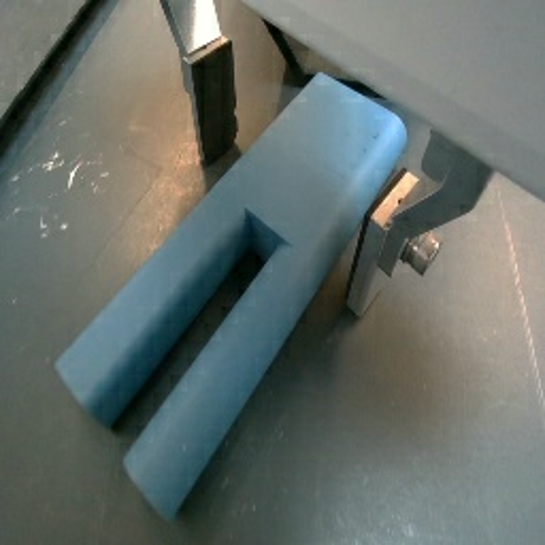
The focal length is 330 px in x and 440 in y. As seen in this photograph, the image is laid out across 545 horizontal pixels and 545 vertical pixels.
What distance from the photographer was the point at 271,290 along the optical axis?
4.47 inches

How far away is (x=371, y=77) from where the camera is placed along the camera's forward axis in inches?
2.68

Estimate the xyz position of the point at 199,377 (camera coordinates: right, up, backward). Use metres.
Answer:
(-0.020, -0.024, -0.101)

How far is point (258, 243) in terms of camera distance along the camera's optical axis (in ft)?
0.441

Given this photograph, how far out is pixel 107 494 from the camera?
0.106m

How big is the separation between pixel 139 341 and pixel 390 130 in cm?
12.2

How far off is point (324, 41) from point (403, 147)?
0.314 ft

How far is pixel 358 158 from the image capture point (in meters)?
0.139

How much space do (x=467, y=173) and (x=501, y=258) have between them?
0.271 feet

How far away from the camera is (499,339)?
0.126 m

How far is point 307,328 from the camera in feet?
0.423

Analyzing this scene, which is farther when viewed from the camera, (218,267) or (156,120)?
(156,120)

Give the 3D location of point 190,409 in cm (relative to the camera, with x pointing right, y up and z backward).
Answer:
(-2.2, -3.0, -9.7)

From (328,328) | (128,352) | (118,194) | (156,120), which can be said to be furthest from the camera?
(156,120)

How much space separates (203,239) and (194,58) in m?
0.059

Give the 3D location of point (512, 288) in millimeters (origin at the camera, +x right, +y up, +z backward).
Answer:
(101, -5, -135)

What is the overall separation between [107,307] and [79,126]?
0.108 meters

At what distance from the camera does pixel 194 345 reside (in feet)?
0.416

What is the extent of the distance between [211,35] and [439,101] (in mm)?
109

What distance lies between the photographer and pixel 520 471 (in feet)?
0.351

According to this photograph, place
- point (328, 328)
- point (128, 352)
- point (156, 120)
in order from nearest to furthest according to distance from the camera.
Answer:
point (128, 352)
point (328, 328)
point (156, 120)

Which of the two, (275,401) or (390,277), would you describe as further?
(390,277)

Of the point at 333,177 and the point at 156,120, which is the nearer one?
the point at 333,177
